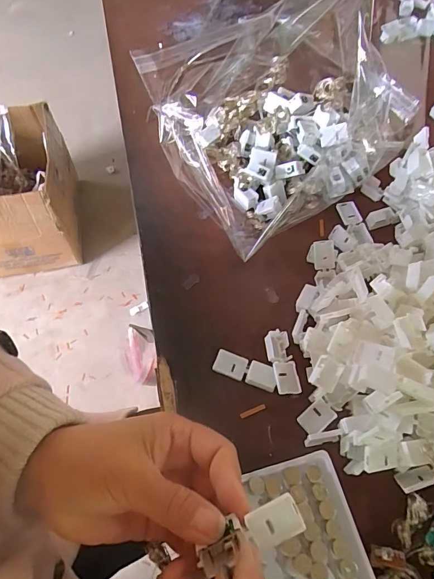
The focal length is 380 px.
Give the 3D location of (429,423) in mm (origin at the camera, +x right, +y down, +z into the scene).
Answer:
(160, 101, 290)

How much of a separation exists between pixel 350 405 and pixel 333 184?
221mm

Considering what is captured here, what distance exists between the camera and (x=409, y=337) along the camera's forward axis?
0.30 meters

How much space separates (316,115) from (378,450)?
32.9 cm

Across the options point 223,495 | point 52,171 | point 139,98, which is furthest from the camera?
point 52,171

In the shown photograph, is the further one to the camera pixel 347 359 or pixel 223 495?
pixel 347 359

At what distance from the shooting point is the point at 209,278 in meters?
0.38

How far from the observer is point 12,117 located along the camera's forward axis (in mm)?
1135

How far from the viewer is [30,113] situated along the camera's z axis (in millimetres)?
1108

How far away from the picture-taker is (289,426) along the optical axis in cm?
31.2

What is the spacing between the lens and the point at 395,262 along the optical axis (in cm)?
35.3

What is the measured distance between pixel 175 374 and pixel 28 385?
0.12 metres

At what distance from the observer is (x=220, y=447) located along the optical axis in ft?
0.76

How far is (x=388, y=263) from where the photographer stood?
0.35 metres

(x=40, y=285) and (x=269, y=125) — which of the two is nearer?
(x=269, y=125)

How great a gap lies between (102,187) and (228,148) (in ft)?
3.26

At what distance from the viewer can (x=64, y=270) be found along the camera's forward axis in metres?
1.19

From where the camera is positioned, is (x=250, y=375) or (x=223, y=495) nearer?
(x=223, y=495)

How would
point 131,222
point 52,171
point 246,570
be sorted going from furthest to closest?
point 131,222
point 52,171
point 246,570

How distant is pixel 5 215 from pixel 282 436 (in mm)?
934

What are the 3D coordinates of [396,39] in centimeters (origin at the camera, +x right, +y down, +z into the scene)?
(27.3, -37.9, 58.0)

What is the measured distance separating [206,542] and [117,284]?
1.06 meters

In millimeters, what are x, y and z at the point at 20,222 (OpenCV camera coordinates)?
(-508, -174, 989)
